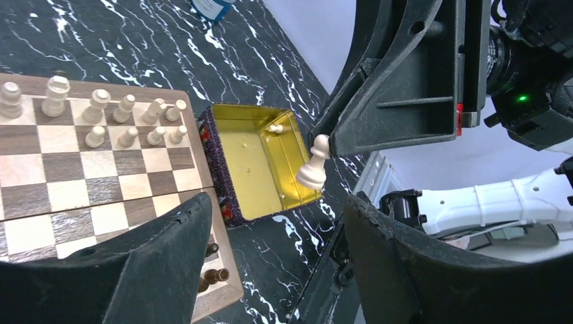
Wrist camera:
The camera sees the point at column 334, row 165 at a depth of 63.8 cm.
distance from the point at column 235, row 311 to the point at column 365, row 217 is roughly 32.2 cm
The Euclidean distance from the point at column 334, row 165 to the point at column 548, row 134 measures 40.9 cm.
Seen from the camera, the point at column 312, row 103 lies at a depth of 66.9 cm.
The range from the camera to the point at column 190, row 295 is 11.4 cm.
